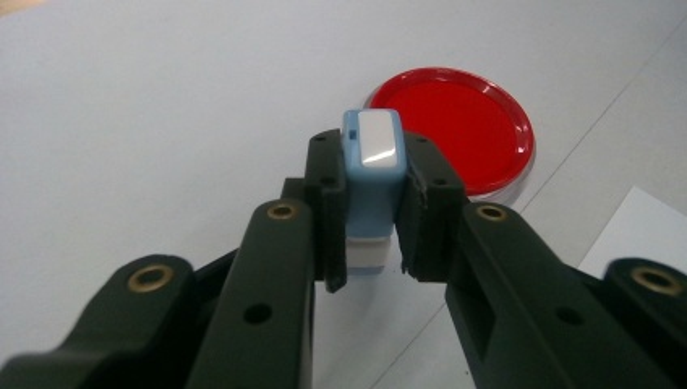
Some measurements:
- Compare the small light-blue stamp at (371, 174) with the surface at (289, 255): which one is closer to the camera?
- the surface at (289, 255)
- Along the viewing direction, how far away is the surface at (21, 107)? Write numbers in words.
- seventeen centimetres
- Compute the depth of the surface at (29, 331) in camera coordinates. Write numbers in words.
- twelve centimetres
